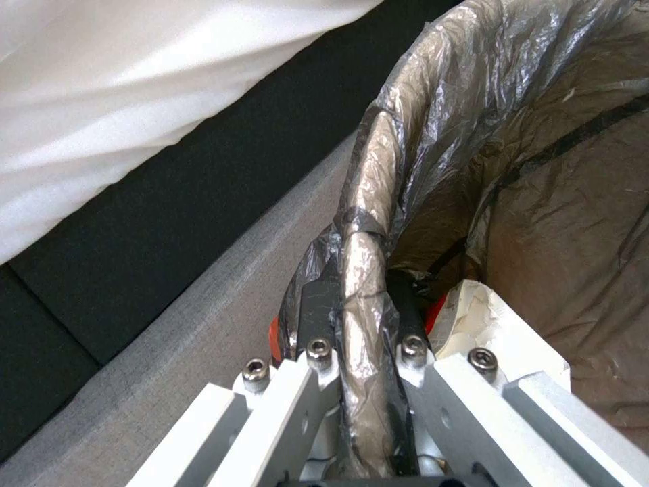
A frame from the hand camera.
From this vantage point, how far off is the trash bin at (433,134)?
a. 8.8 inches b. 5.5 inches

b. 5.5 inches

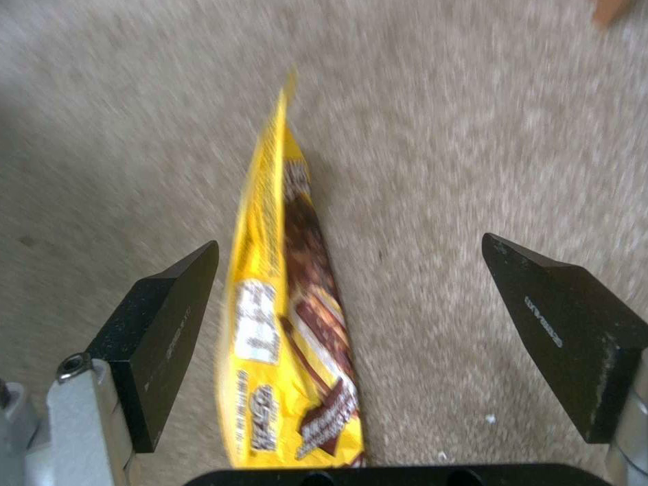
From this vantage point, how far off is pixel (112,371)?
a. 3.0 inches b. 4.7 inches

a. 3.0 inches

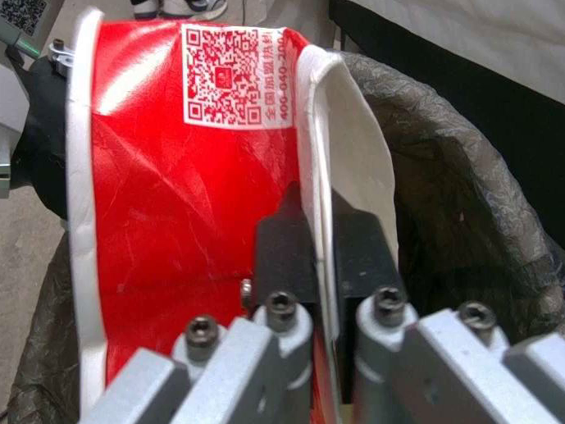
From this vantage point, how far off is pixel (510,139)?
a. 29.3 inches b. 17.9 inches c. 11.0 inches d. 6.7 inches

b. 17.9 inches

